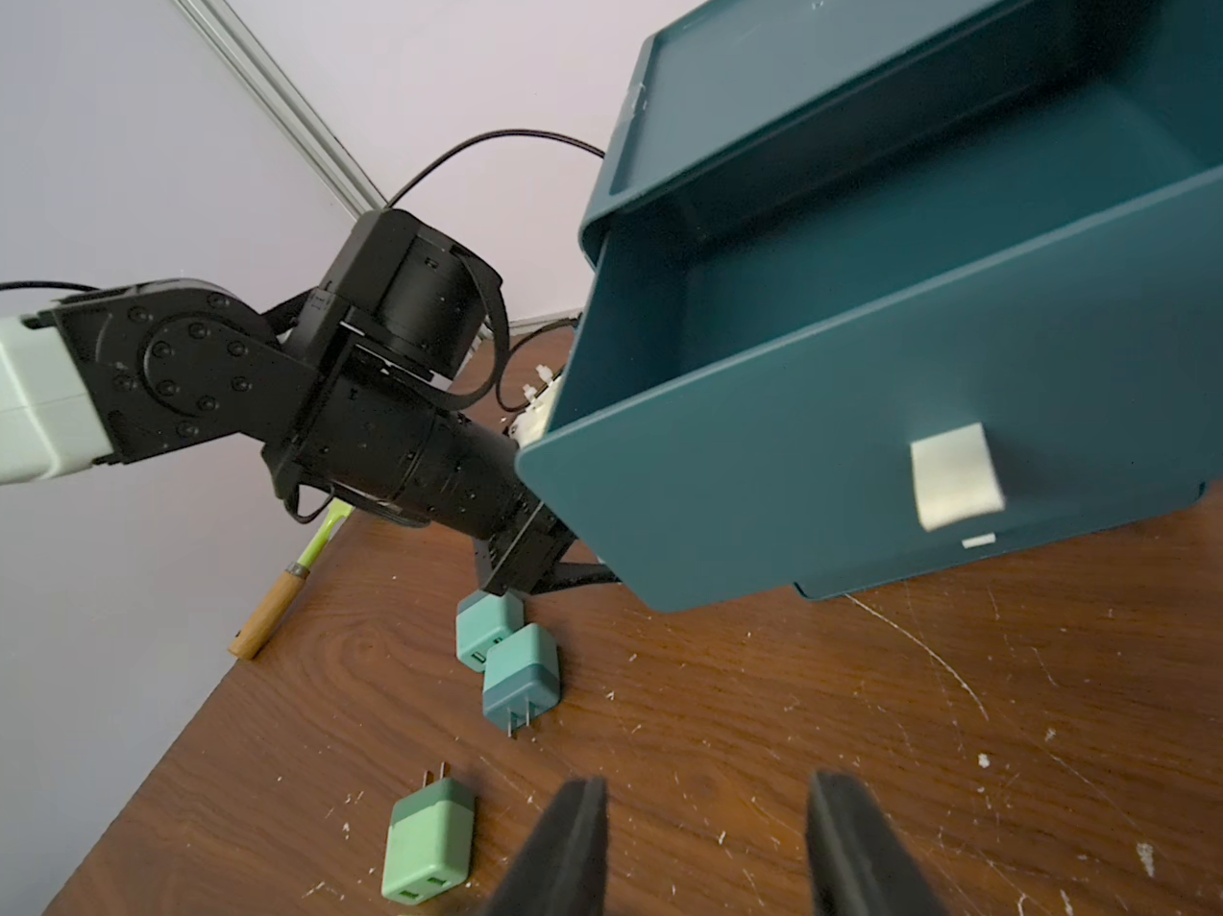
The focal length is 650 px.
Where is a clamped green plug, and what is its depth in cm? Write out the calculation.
Pixel: (434, 815)
Edges: (389, 831), (470, 840)
Span in pixels = √((470 - 389)² + (840 - 831)²) = 81 px
True span ≈ 4.6 cm
Distance = focal length × true span / span in pixels = 650 × 4.6 / 81 = 36.9 cm
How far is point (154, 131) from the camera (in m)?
0.627
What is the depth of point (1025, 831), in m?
0.241
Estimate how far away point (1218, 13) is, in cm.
16.0
